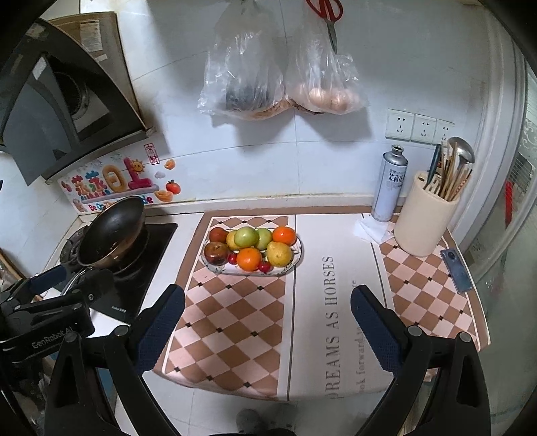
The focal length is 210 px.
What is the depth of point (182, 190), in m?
0.699
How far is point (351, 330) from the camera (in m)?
0.389
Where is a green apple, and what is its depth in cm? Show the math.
Location: (265, 235)
Edge pixels: (263, 250), (264, 228)
Span in pixels = √((264 - 263)² + (250 - 228)²) = 22 px
Real span ≈ 5.9 cm
Distance = focal length · real span / span in pixels = 210 · 5.9 / 22 = 56.3 cm
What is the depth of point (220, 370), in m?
0.359
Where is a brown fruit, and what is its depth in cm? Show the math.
Location: (215, 252)
Edge pixels: (203, 250), (227, 255)
Span in pixels = √((227 - 203)² + (255 - 250)²) = 25 px
Real span ≈ 6.4 cm
Distance = focal length · real span / span in pixels = 210 · 6.4 / 25 = 53.8 cm
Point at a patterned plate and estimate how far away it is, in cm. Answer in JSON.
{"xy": [228, 268], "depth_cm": 54.1}
